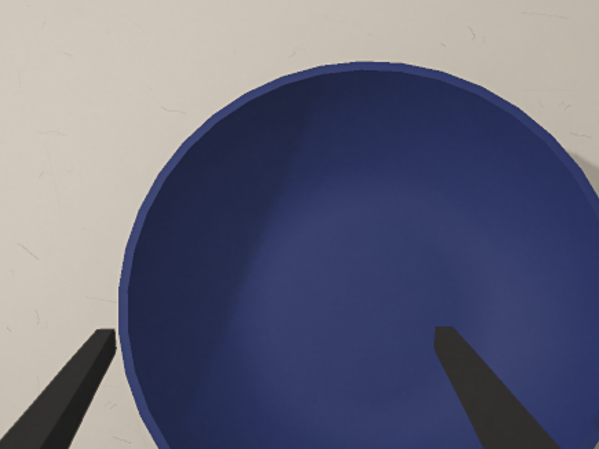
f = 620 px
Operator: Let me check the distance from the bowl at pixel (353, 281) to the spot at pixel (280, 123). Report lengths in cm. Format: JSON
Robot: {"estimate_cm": 5.8}
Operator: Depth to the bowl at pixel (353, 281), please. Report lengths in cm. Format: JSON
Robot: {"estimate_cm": 20.9}
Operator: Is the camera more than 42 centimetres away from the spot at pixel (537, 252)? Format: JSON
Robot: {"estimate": false}
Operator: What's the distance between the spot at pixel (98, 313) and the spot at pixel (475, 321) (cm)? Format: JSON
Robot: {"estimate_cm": 13.0}
